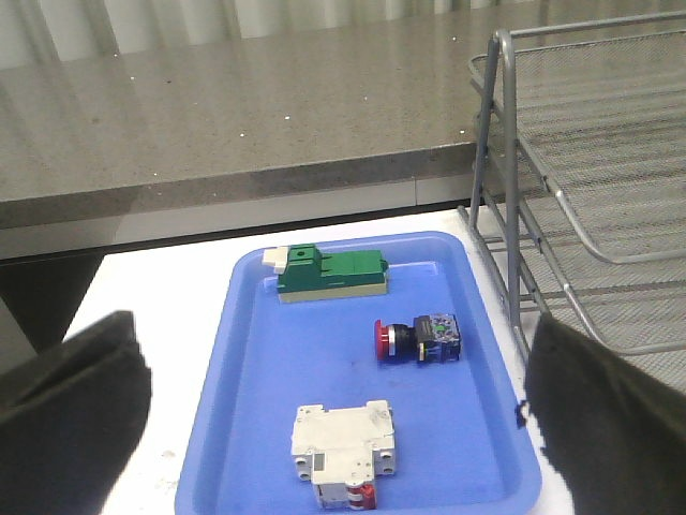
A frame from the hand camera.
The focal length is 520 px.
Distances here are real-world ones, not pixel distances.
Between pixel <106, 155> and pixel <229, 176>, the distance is 205 mm.
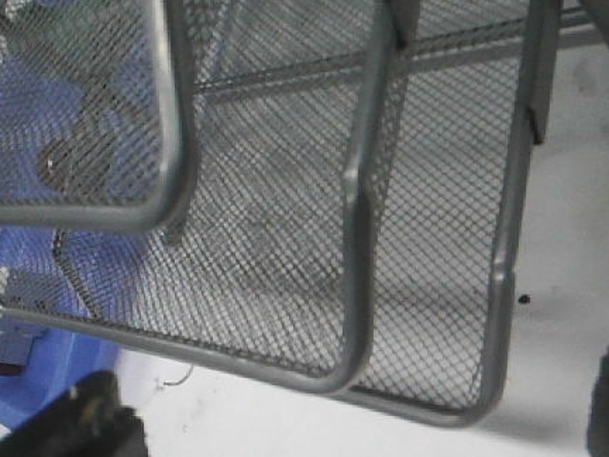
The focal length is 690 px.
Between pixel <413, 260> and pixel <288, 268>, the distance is 69 mm.
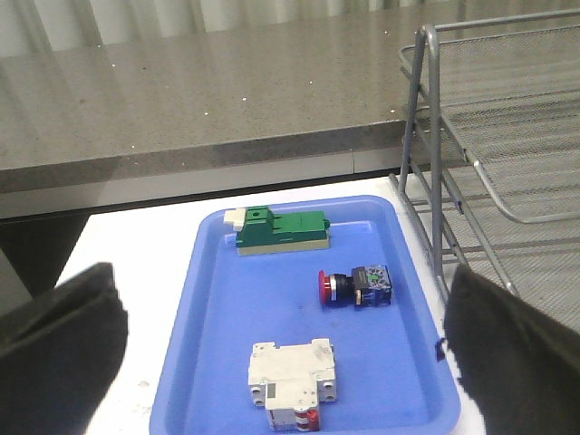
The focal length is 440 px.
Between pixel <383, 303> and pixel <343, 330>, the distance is 54 mm.
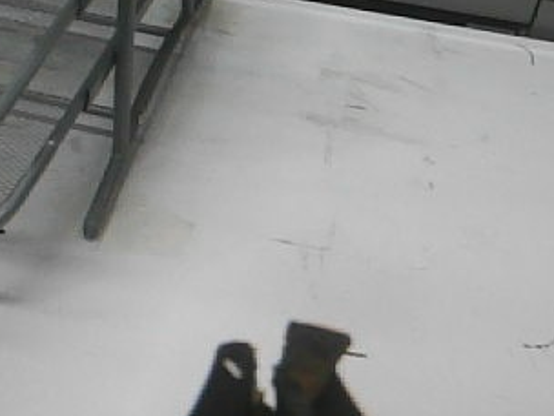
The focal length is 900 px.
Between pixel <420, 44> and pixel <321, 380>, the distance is 603 mm.
